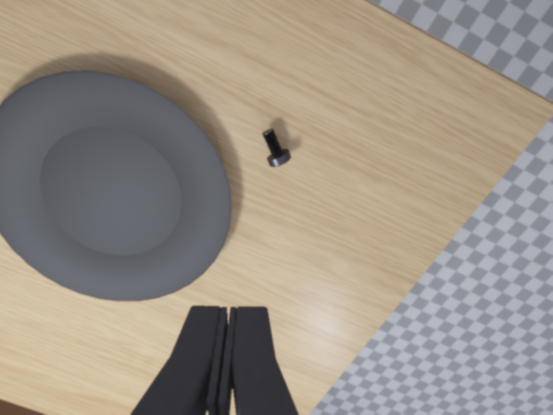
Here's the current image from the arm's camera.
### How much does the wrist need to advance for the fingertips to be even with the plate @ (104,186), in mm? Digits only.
279

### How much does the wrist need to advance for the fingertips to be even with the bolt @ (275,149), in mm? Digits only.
261

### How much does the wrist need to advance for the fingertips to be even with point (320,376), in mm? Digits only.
283

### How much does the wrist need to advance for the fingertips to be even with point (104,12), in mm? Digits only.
279

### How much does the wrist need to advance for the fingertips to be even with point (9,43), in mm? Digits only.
281

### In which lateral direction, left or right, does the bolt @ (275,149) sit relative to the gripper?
right

